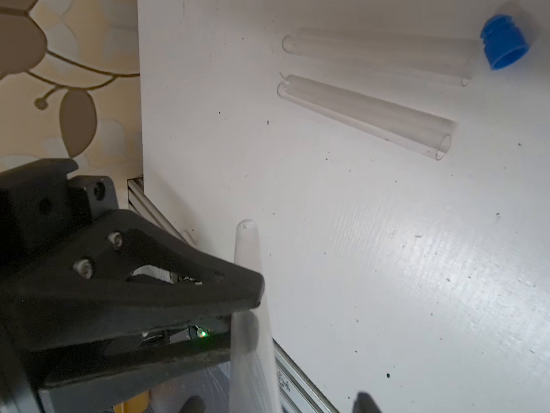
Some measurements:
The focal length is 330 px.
If crop_x is updated from the tube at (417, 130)'s center x to the blue stopper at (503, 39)'s center x, does the crop move toward the left or right?
Answer:
right
If a cursor that belongs on the blue stopper sat on the tube instead, which way would it be off, right or left?
Answer:
left
